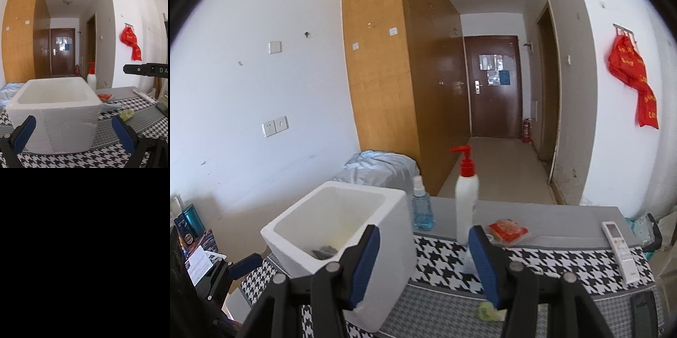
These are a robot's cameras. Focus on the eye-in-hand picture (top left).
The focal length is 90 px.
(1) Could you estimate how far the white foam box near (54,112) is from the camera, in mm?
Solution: In camera coordinates, the white foam box near (54,112) has a depth of 135 mm.
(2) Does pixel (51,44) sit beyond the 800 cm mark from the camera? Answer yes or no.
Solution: no
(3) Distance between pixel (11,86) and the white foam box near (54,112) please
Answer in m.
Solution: The actual distance between pixel (11,86) and the white foam box near (54,112) is close to 1.451 m.
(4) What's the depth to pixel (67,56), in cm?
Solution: The depth of pixel (67,56) is 369.5 cm.
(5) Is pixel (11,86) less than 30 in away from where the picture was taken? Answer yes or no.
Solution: no
